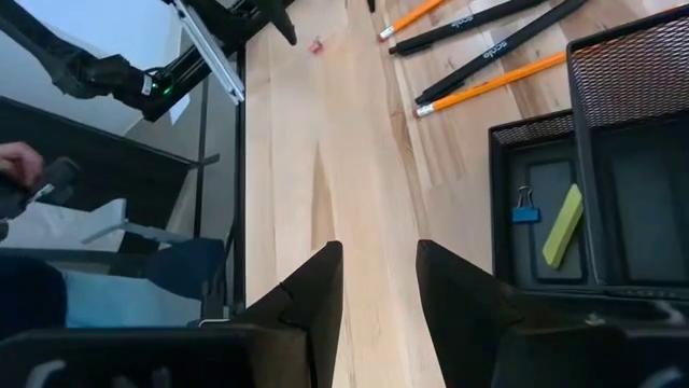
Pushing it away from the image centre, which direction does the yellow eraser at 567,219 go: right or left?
Right.
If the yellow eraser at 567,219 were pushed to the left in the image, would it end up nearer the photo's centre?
Yes.
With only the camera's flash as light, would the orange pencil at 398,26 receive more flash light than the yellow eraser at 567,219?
No.
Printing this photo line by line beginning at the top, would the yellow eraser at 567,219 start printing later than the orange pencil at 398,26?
Yes.
